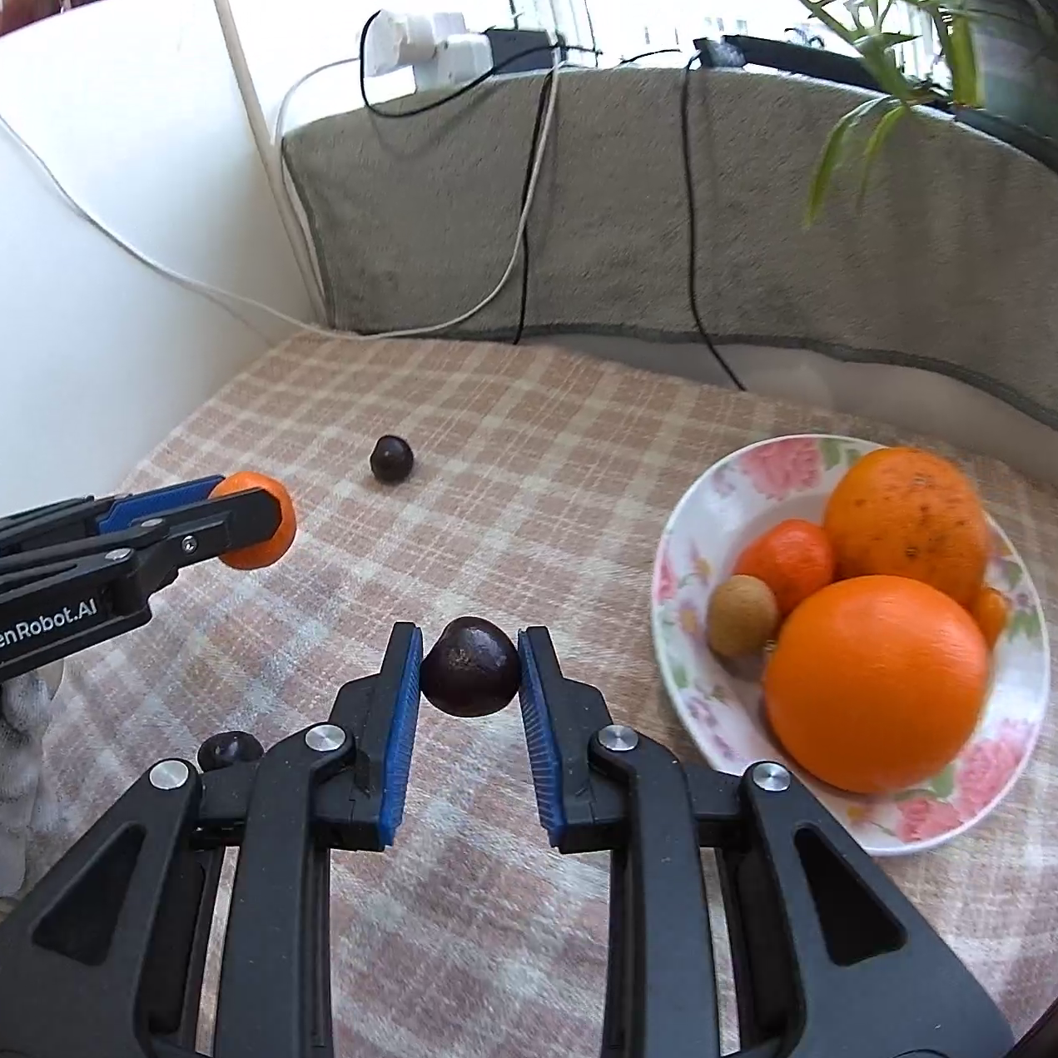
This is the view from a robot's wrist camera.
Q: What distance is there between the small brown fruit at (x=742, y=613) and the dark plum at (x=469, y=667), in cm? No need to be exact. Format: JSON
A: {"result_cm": 9}
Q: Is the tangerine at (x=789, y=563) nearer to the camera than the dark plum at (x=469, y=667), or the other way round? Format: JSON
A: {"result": "dark plum"}
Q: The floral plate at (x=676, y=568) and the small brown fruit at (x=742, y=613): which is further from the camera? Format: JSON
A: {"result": "floral plate"}
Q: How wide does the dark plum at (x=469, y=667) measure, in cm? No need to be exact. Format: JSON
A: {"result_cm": 2}
